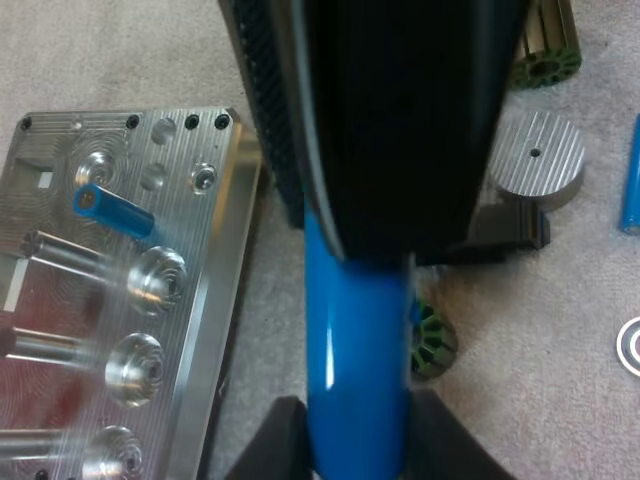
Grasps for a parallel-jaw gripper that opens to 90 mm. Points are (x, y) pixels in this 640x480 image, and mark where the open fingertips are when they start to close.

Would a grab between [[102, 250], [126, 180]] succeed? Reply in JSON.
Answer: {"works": true}

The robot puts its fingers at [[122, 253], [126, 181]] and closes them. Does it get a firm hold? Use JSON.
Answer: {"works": true}

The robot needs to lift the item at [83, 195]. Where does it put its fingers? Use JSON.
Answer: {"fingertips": [[107, 248], [140, 186]]}

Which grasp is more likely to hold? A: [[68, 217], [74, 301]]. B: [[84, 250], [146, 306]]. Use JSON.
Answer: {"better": "A", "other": "finger_hits_object"}

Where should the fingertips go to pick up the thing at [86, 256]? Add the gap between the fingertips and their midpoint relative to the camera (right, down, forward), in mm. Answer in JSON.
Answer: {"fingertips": [[51, 281], [91, 234]], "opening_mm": 36, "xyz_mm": [-151, 4, 355]}

